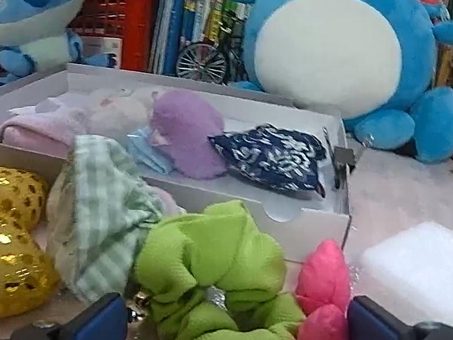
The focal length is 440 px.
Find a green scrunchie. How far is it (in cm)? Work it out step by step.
Pixel: (217, 246)
Opposite edges: (156, 328), (291, 295)
Apparent size = √((291 - 156)² + (328 - 295)²) = 139 px
Physical size ≈ 5.6 cm
Distance from the camera = focal length × physical size / apparent size = 440 × 5.6 / 139 = 17.7 cm
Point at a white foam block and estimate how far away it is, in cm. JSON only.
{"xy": [431, 273], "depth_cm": 15.9}
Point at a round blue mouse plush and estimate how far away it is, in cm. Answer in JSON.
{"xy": [342, 34], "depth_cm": 38.6}
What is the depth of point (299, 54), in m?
0.405
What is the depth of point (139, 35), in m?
0.522
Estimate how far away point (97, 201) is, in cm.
16.2
